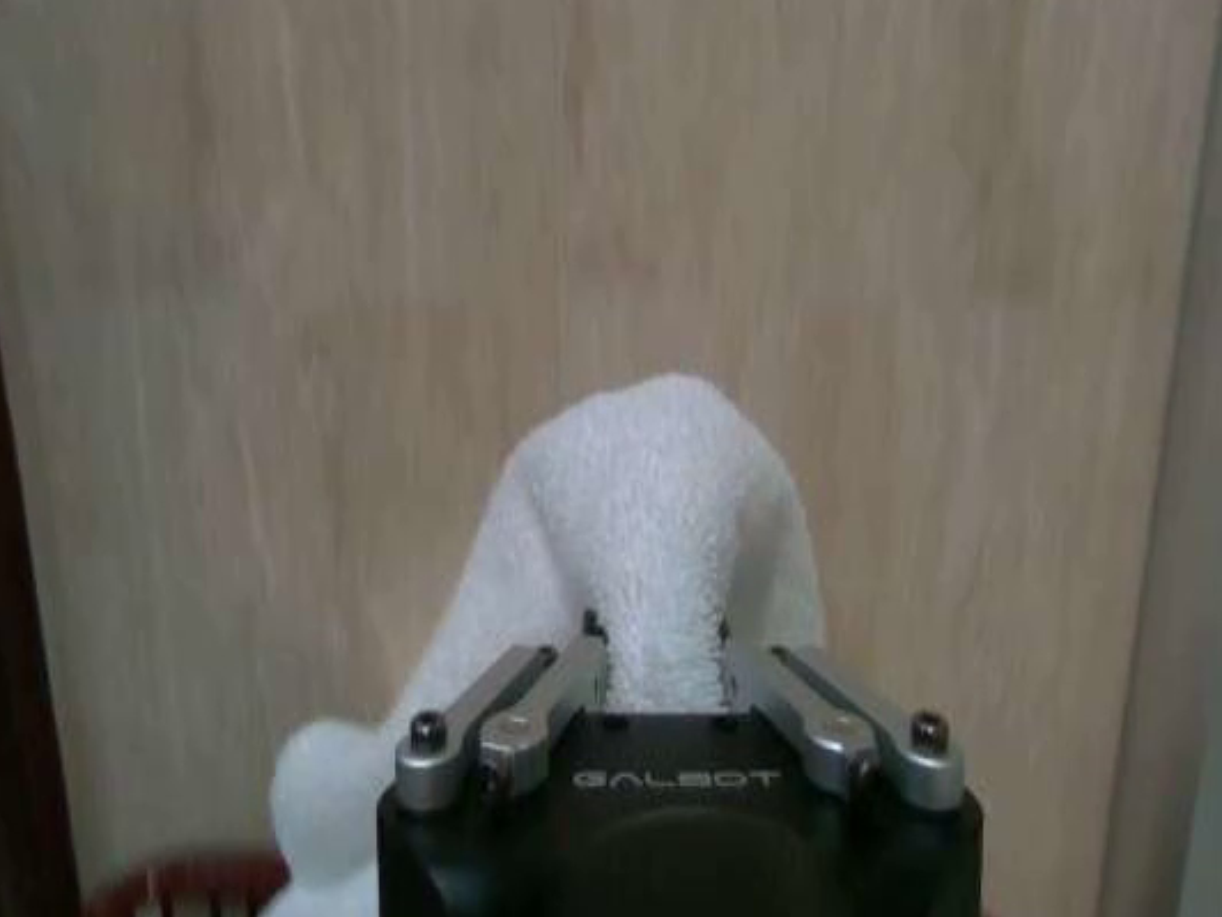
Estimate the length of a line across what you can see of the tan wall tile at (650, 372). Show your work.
Real size ≈ 49.9 cm
Edge pixels: (8, 372), (1195, 372)
Apparent size = 1195 - 8 = 1187 px
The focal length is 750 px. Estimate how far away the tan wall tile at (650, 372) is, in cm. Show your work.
Depth = focal length × real size / apparent size = 750 × 49.9 / 1187 = 31.5 cm
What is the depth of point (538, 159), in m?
0.30
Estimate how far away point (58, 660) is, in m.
0.34
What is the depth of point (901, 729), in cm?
13.8
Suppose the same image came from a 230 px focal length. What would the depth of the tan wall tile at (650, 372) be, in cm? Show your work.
Depth = focal length × real size / apparent size = 230 × 49.9 / 1187 = 9.7 cm
